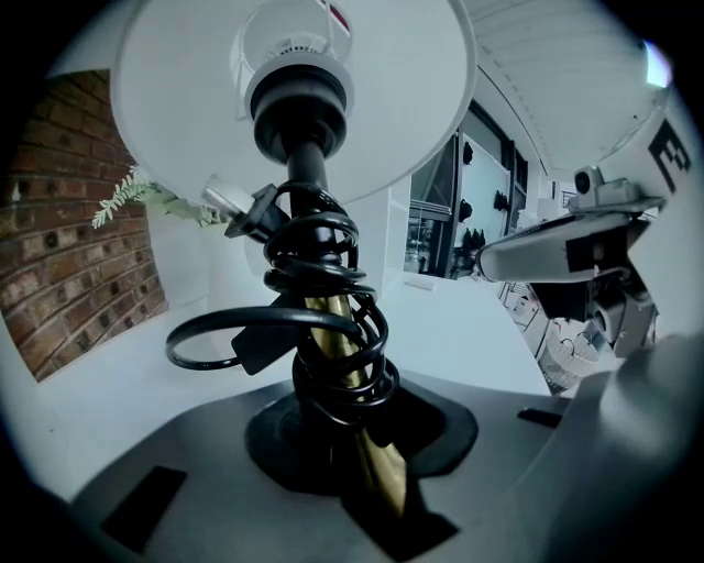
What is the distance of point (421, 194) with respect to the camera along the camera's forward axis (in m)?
1.473

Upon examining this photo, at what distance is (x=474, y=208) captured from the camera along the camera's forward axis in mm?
1556

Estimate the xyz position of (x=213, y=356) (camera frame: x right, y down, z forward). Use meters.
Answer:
(-0.203, 0.106, 0.186)

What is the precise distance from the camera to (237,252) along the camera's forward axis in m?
0.175

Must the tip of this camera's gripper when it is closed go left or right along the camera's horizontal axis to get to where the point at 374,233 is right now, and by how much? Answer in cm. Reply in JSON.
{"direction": "right", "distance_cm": 4.0}

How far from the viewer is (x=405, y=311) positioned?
0.385 metres

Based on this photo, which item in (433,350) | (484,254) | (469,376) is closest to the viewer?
(484,254)

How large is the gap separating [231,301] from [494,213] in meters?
2.788

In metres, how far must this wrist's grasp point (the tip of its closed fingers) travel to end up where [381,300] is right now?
0.328

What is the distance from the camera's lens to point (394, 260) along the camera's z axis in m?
0.649

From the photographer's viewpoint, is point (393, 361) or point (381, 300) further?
point (381, 300)

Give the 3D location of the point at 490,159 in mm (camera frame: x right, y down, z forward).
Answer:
(1666, -1530, 1414)

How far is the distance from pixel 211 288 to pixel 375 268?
13.67 inches

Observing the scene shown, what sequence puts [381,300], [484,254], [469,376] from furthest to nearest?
[381,300]
[469,376]
[484,254]

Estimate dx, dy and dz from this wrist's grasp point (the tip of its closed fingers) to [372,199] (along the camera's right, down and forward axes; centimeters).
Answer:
(3.4, -25.4, 25.7)

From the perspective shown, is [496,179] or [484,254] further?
[496,179]

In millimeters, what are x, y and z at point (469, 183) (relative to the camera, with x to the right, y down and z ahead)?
(1209, -1068, 1392)

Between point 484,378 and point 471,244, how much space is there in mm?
2043

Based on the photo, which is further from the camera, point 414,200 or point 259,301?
point 414,200

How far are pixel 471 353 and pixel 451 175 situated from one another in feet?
5.423

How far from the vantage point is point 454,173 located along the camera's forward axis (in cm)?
122.2

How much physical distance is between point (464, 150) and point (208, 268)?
2.095m

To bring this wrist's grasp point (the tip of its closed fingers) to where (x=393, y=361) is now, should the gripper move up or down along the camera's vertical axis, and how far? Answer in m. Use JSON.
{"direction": "down", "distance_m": 0.068}

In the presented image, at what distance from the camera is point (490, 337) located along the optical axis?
0.288 m

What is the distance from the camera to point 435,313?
37.6 cm

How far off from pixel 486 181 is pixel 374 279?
2256mm

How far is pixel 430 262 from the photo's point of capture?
172.7 centimetres
